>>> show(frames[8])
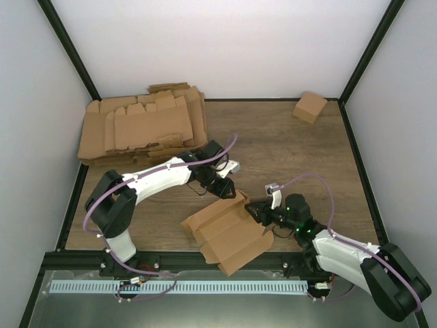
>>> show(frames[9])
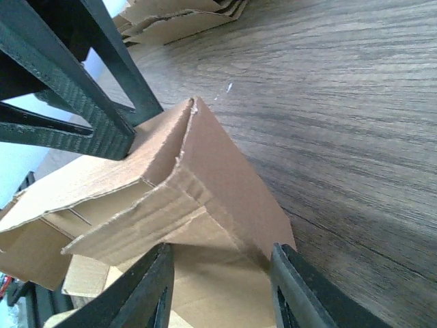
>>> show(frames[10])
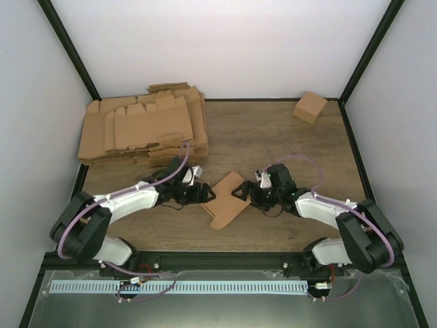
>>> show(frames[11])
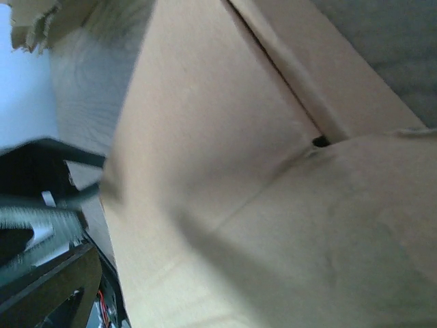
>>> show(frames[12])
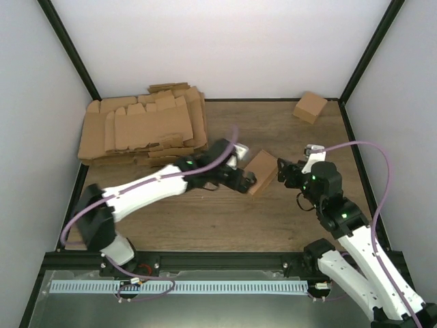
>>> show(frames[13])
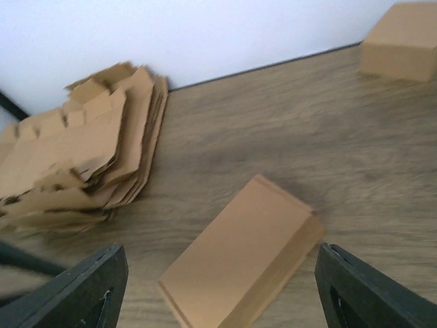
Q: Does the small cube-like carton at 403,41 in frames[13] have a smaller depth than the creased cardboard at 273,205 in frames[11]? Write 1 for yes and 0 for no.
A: 0
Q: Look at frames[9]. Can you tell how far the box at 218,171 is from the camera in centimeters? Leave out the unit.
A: 9.5
